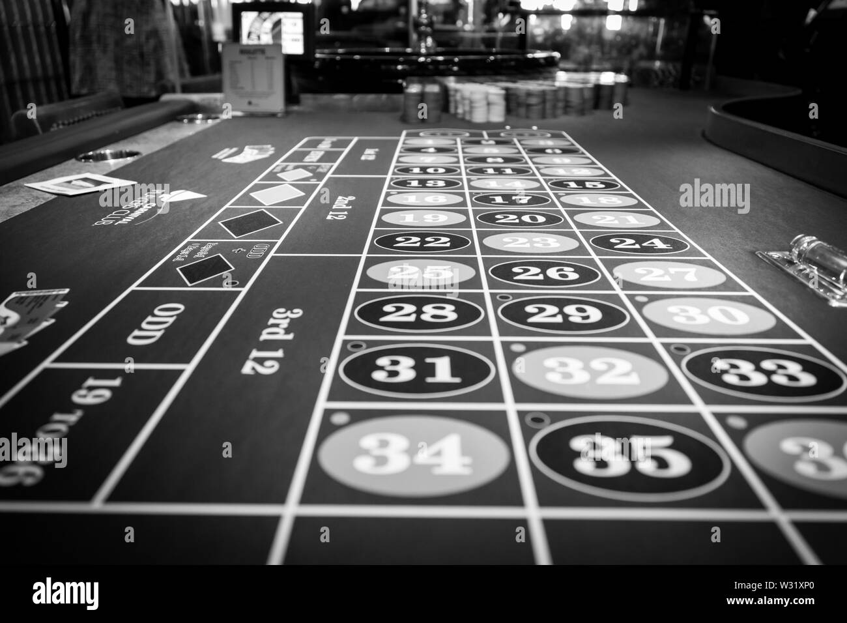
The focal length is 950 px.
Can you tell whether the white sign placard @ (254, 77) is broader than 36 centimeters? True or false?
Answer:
False.
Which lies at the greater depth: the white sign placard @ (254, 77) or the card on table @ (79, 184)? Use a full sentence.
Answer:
Comparing the white sign placard @ (254, 77) with the card on table @ (79, 184), the object at greater depth is the white sign placard.
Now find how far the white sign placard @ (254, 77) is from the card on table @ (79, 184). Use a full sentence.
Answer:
The card on table @ (79, 184) and the white sign placard @ (254, 77) are 858 millimeters apart.
